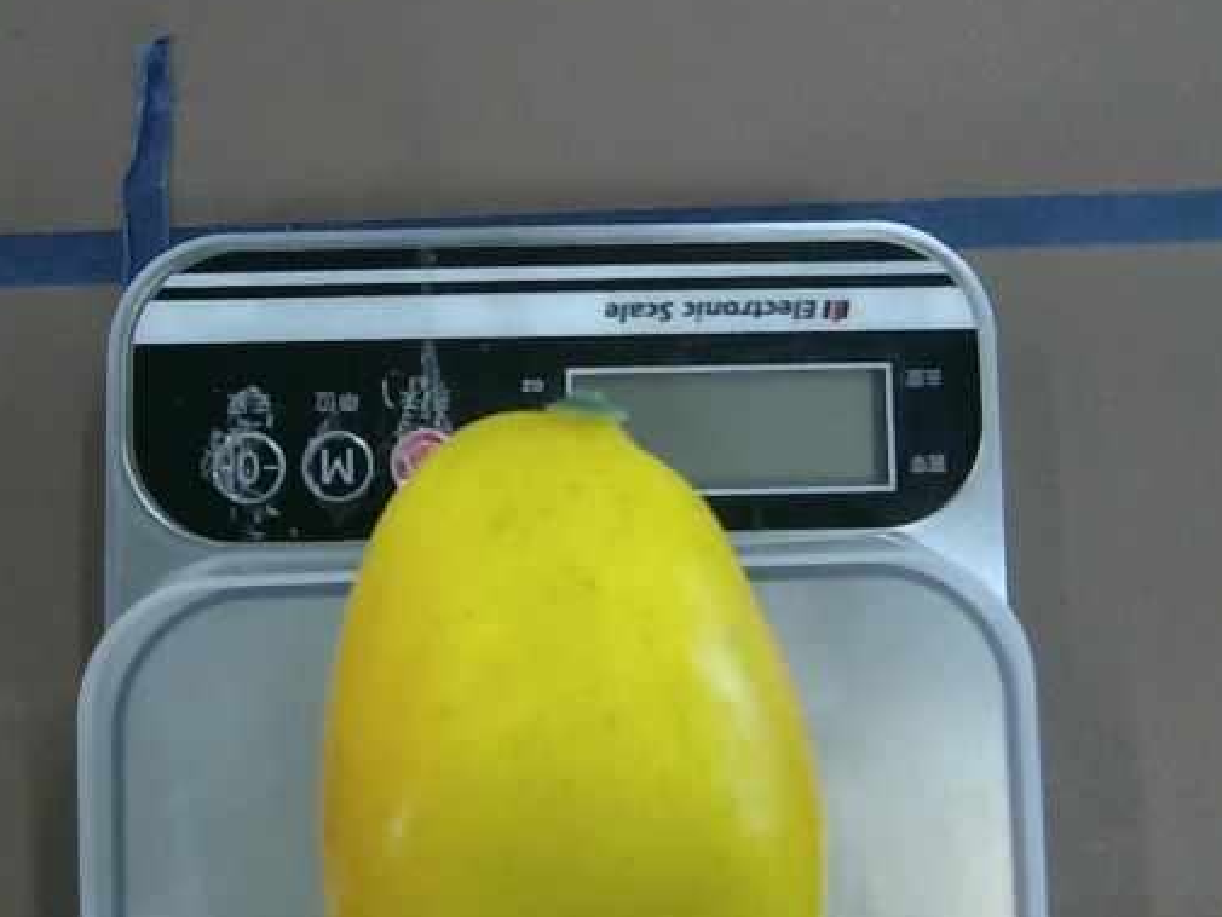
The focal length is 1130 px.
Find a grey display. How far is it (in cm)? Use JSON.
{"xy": [724, 427], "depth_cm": 18.3}
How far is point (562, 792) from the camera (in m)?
0.115
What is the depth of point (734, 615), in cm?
13.0
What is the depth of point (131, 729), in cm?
16.7
